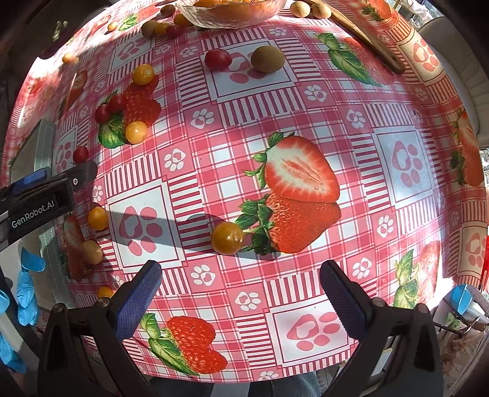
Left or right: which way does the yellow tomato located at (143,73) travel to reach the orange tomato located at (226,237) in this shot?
Right
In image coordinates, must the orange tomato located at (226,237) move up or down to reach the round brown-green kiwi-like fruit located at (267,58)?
Up
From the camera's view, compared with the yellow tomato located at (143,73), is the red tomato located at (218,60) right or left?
Right
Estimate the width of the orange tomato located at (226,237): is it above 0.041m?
No
